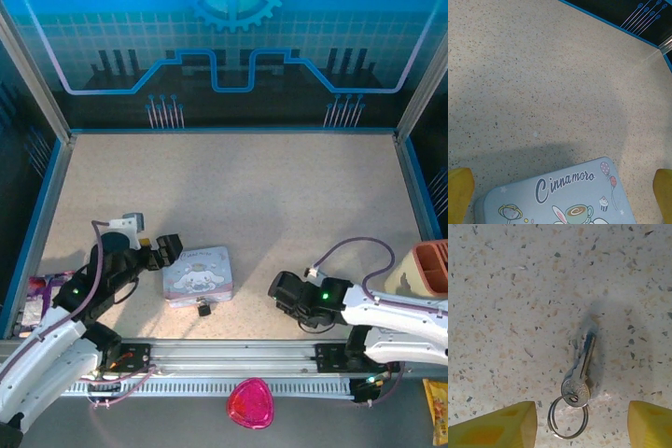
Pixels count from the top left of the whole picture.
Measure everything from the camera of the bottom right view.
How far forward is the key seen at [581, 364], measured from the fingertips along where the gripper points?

2.6 cm

